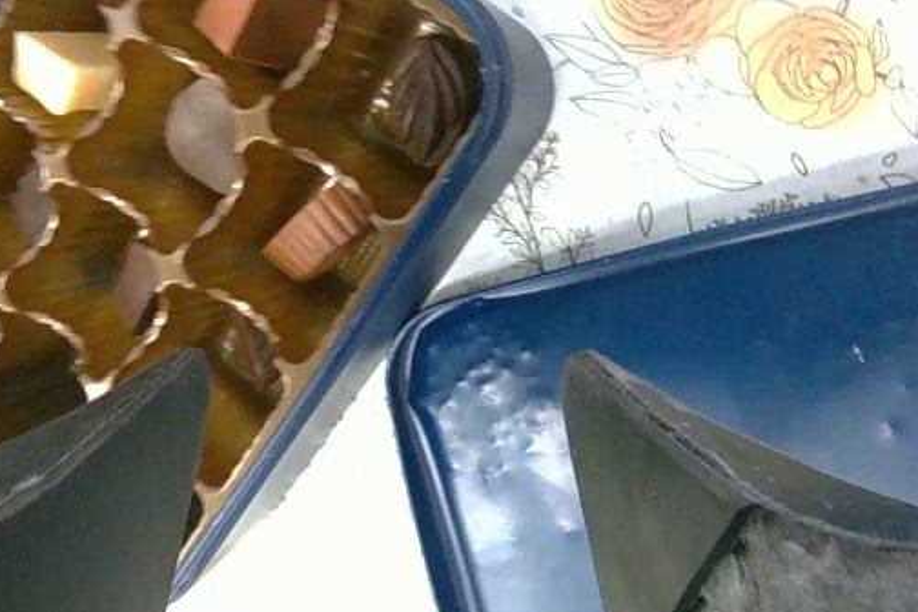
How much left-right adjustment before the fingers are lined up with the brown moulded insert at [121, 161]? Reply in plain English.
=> About 71 mm left, I think.
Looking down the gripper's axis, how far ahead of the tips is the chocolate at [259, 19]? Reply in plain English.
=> The chocolate at [259, 19] is 87 mm ahead.
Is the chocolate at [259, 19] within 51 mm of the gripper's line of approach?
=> yes
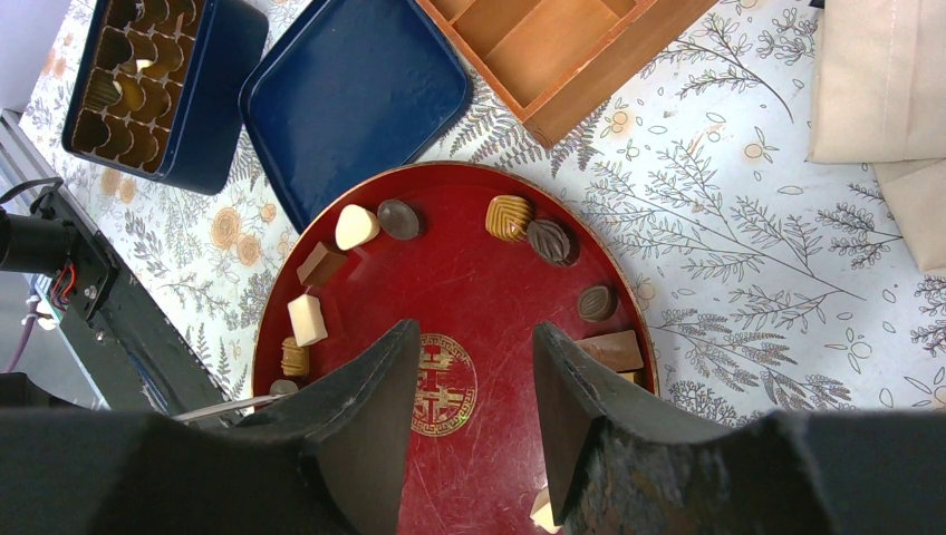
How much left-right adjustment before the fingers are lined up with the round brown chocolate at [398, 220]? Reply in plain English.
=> About 55 mm left, I think.
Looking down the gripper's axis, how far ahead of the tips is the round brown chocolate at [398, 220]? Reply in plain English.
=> The round brown chocolate at [398, 220] is 164 mm ahead.
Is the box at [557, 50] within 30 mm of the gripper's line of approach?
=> no
